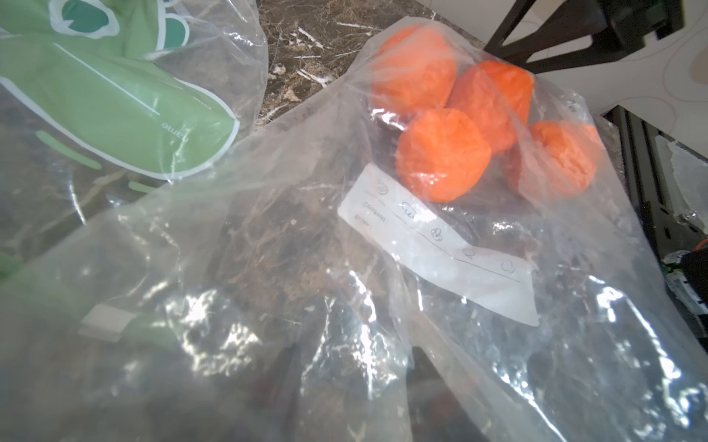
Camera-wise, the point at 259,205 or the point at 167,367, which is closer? The point at 167,367.
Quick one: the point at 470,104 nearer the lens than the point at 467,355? No.
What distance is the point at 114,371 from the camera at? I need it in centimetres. Around 11.7 cm.
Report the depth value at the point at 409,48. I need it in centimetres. Around 20.7 cm.
